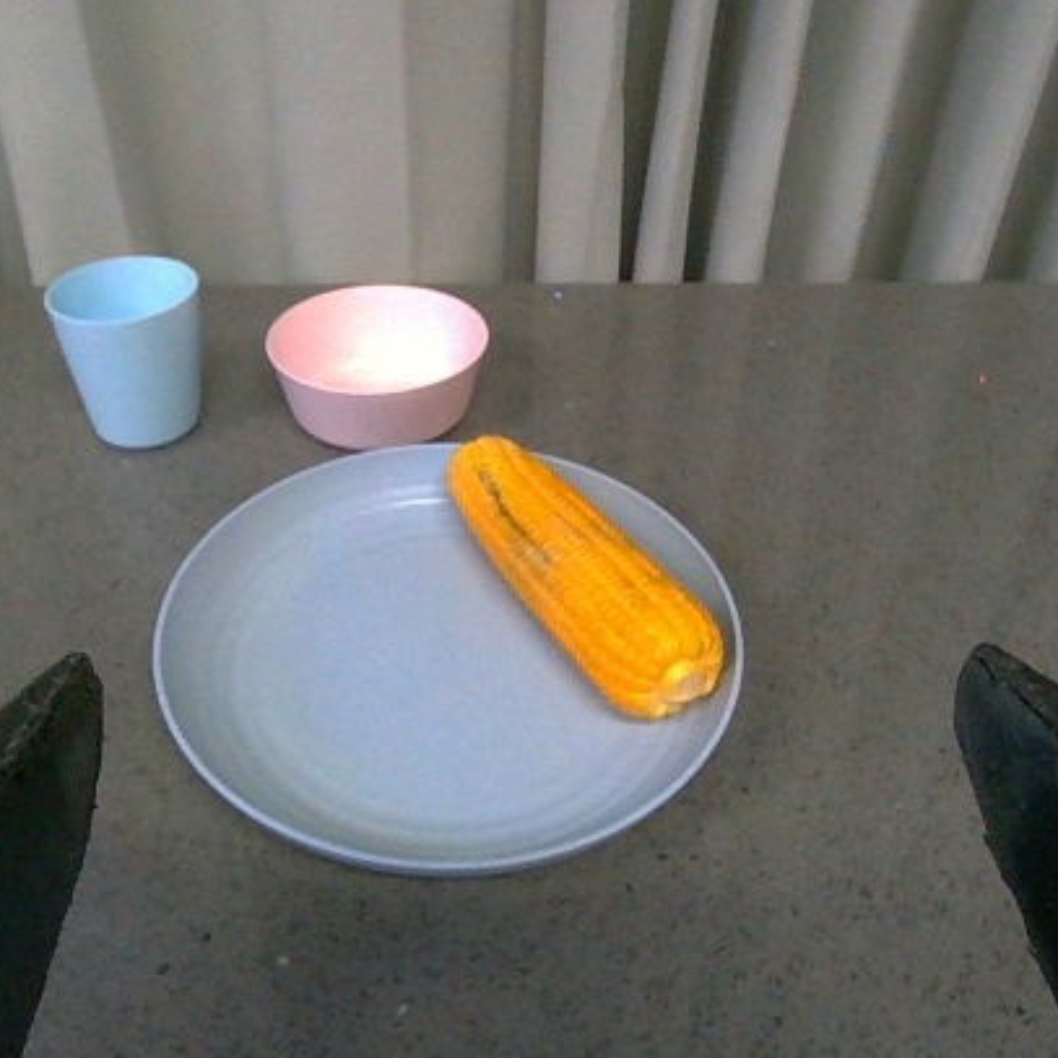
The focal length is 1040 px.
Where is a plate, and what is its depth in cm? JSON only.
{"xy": [362, 682], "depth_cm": 40.7}
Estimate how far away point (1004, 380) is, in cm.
61.5
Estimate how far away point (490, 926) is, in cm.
32.6
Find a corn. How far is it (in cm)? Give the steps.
Position in the image: (643, 640)
Edges: (535, 614), (624, 534)
Size in the image = √((624 - 535)² + (614 - 534)²) = 120 px
Actual size ≈ 4.7 cm
Depth = focal length × actual size / size in the image = 1040 × 4.7 / 120 = 40.7 cm
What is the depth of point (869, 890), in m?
0.336
